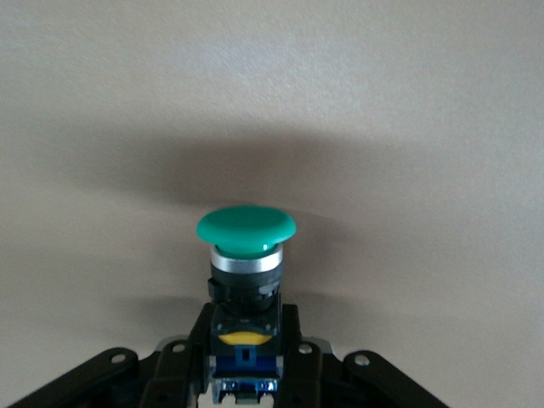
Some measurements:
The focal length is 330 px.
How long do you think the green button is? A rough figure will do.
approximately 4 centimeters

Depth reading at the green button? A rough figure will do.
approximately 12 centimeters

